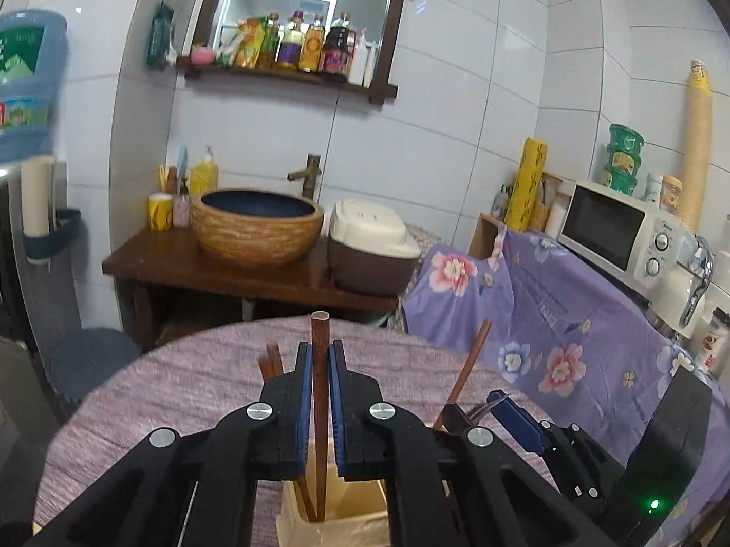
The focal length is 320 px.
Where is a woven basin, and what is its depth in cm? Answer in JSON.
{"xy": [256, 226], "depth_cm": 72.1}
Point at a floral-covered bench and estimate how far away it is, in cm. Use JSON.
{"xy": [551, 337], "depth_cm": 72.5}
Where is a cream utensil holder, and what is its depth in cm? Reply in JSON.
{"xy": [336, 537], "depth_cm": 17.4}
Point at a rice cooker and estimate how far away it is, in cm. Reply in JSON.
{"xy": [372, 249], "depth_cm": 70.7}
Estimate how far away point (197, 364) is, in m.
0.454
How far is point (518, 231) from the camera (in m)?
0.986
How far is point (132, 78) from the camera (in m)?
0.615
